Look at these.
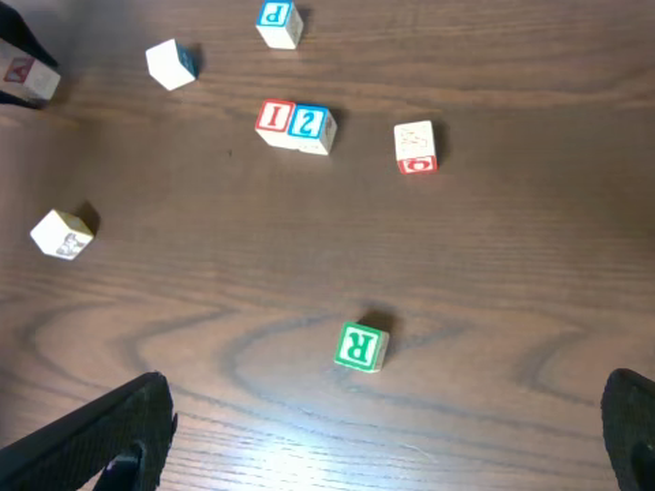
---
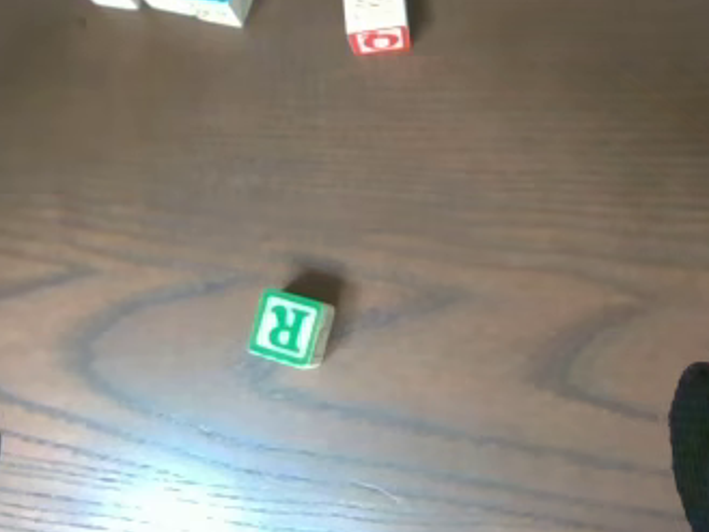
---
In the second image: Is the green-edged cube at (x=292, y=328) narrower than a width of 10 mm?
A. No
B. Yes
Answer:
A. No
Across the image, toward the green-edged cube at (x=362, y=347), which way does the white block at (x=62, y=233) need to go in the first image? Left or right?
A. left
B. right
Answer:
B. right
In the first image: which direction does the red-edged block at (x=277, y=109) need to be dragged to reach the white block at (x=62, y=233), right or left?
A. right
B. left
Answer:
B. left
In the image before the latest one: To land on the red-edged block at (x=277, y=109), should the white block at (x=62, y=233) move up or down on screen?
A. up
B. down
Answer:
A. up
